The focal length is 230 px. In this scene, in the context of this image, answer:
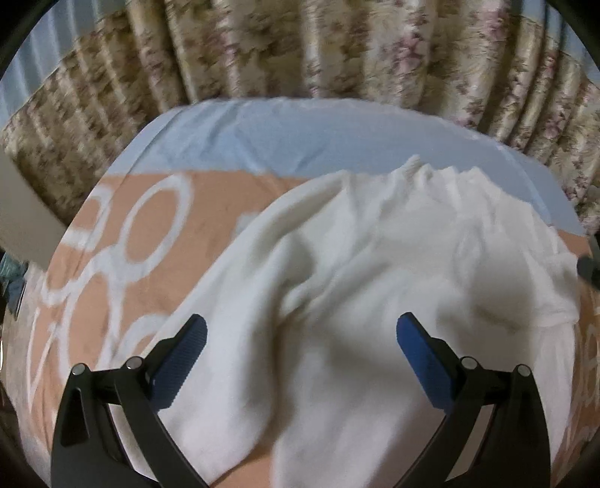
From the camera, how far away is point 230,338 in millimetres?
139

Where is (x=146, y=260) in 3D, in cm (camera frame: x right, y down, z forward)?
(-16.1, 1.5, 20.3)

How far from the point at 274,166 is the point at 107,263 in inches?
9.40

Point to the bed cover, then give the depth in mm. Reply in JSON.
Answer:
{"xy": [124, 262], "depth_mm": 201}

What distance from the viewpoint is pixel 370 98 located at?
21.69 inches

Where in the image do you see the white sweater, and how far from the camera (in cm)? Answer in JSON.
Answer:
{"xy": [359, 285], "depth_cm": 17.7}

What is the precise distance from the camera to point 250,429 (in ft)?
0.34

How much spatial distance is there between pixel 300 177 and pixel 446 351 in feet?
0.76

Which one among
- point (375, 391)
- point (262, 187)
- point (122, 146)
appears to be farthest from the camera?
point (122, 146)

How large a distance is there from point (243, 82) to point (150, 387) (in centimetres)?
64.0

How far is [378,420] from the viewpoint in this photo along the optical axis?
0.395 feet

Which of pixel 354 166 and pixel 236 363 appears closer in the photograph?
pixel 236 363

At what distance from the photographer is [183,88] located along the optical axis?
50.6cm

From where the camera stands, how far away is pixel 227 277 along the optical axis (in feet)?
0.59

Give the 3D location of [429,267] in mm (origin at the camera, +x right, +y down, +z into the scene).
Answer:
(116, 19, 184)

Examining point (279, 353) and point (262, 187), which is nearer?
point (279, 353)

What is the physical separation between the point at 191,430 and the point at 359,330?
15.5 centimetres

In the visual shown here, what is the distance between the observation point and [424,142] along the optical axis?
30.3 cm

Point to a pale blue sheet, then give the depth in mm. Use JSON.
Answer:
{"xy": [300, 135], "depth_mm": 304}

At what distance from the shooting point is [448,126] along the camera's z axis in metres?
0.34
